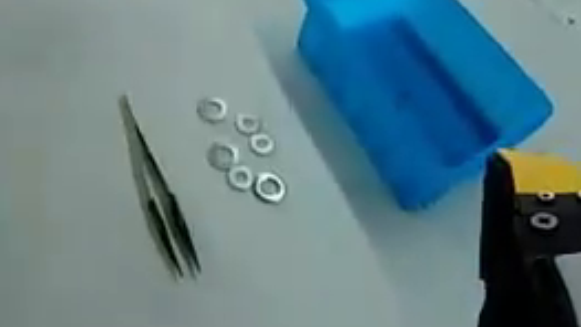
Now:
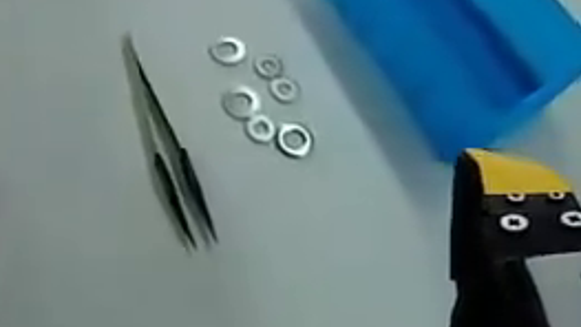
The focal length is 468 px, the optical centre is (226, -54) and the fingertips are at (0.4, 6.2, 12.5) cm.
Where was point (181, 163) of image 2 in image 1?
[170, 206]
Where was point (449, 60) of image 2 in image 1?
[408, 123]
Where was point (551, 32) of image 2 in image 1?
[509, 91]
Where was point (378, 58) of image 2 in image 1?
[348, 117]
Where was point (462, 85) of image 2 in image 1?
[423, 141]
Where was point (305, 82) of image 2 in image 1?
[281, 138]
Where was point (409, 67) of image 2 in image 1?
[375, 125]
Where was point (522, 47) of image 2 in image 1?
[483, 104]
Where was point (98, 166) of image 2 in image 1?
[98, 208]
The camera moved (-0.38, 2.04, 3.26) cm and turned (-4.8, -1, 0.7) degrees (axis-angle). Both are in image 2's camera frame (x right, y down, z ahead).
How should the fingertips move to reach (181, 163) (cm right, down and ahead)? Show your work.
In image 1: (170, 206)
Lens distortion: too large to triangulate
Depth ≈ 20.1 cm
Right of the camera ≈ -2.1 cm
Down from the camera ≈ 10.1 cm
From the fingertips = (right, down, depth) − fingertips = (-2.1, 10.1, 20.1) − (0.4, 6.2, 12.5) = (-2.5, 3.9, 7.6) cm
If I closed now, would that point be between the fingertips? no
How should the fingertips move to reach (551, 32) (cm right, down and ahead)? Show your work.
In image 1: (509, 91)
Lens distortion: too large to triangulate
Depth ≈ 24.7 cm
Right of the camera ≈ 21.1 cm
Down from the camera ≈ 5.5 cm
From the fingertips = (right, down, depth) − fingertips = (21.1, 5.5, 24.7) − (0.4, 6.2, 12.5) = (20.7, -0.7, 12.2) cm
If I closed now, would that point be between the fingertips? no
